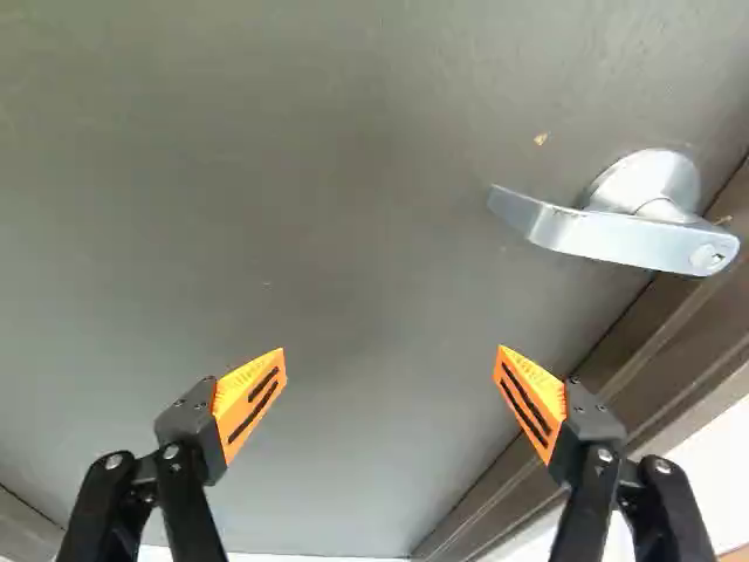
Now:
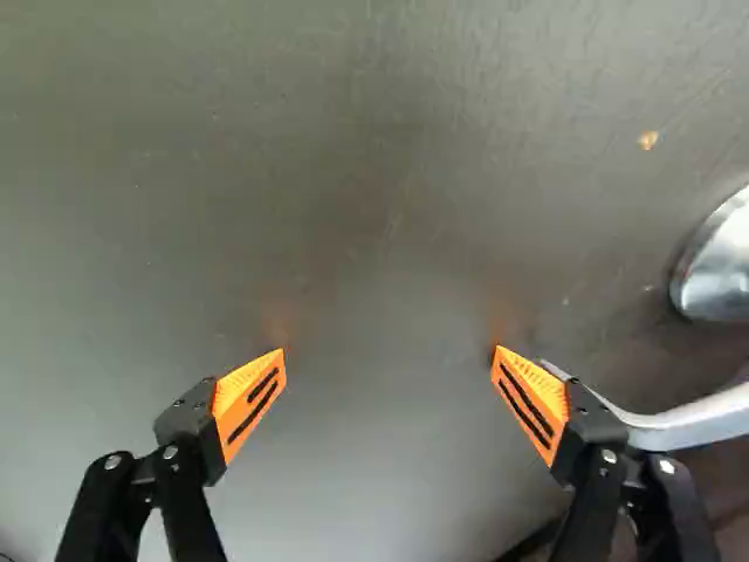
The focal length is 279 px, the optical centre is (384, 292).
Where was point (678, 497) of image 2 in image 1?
on the gripper
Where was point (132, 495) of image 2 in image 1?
on the gripper
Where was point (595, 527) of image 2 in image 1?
on the gripper
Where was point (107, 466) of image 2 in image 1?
on the gripper
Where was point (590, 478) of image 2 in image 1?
on the gripper
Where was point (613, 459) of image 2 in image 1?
on the gripper
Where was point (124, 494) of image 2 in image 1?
on the gripper
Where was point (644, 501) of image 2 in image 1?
on the gripper
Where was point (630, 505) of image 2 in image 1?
on the gripper
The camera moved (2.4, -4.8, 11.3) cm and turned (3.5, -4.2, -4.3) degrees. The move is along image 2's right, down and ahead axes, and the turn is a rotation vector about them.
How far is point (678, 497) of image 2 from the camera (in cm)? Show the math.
Same point in image 1: it moves with the camera, so can't triangulate
Estimated depth ≈ 8.7 cm
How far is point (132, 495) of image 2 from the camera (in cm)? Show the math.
Same point in image 1: it moves with the camera, so can't triangulate
Estimated depth ≈ 9.8 cm
